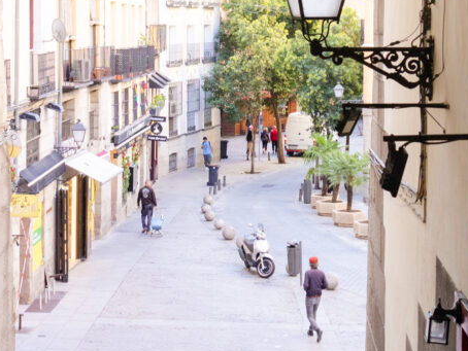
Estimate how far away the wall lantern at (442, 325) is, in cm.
586.3
